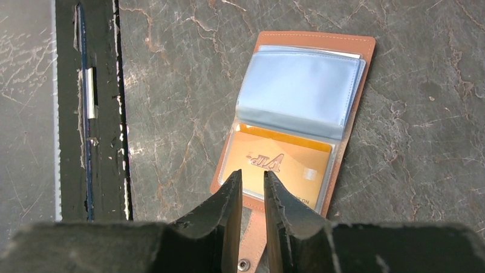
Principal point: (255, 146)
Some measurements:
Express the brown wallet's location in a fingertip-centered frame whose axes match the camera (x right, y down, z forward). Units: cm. [8.1, -9.5, 5.3]
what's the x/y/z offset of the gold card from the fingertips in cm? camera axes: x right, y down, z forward [1.0, -1.4, 7.1]
